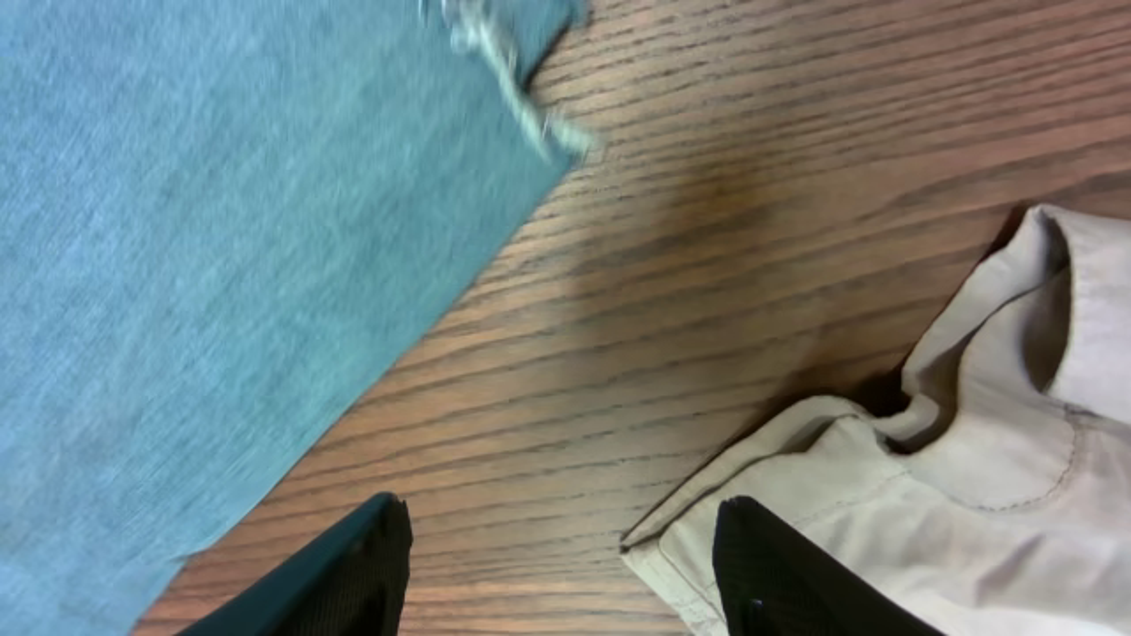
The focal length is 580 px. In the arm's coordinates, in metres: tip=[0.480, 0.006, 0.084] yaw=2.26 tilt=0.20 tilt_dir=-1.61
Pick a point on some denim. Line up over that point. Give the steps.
Denim: at (276, 175)
Spot straight below the gripper: (604, 344)
Offset right in the image ≈ -0.107 m
Offset up in the image ≈ 0.051 m
Image right, in the arm's axes = (cos(yaw), sin(yaw)) = (cos(2.26), sin(2.26)) = (-0.636, 0.772)
Image up, in the arm's axes = (-sin(yaw), cos(yaw)) = (-0.772, -0.636)
Move = offset right × image right + offset up × image up = -0.107 × (-0.636, 0.772) + 0.051 × (-0.772, -0.636) = (0.029, -0.115) m
Target = tip + move = (0.480, 0.006) + (0.029, -0.115) = (0.509, -0.109) m
Length of the move = √(0.029² + (-0.115)²) = 0.119 m
Lined up already (within 0.02 m)? 0.119 ≥ 0.02, so no
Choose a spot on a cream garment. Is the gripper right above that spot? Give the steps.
Cream garment: at (979, 523)
Spot straight below the gripper: (604, 344)
Offset right in the image ≈ 0.108 m
Offset up in the image ≈ -0.041 m
Image right, in the arm's axes = (cos(yaw), sin(yaw)) = (cos(2.26), sin(2.26)) = (-0.636, 0.772)
Image up, in the arm's axes = (-sin(yaw), cos(yaw)) = (-0.772, -0.636)
Move = offset right × image right + offset up × image up = 0.108 × (-0.636, 0.772) + (-0.041) × (-0.772, -0.636) = (-0.037, 0.109) m
Target = tip + move = (0.480, 0.006) + (-0.037, 0.109) = (0.443, 0.115) m
Length of the move = √((-0.037)² + 0.109²) = 0.115 m
Lined up (within 0.02 m)? 0.115 ≥ 0.02, so no
